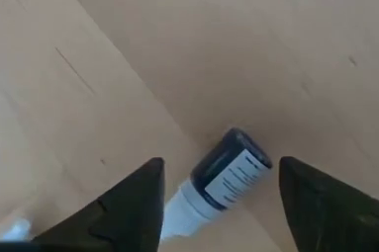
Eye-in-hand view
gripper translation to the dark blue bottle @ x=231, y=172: 0.1 in right; 0.1 in up; 0.2 in back
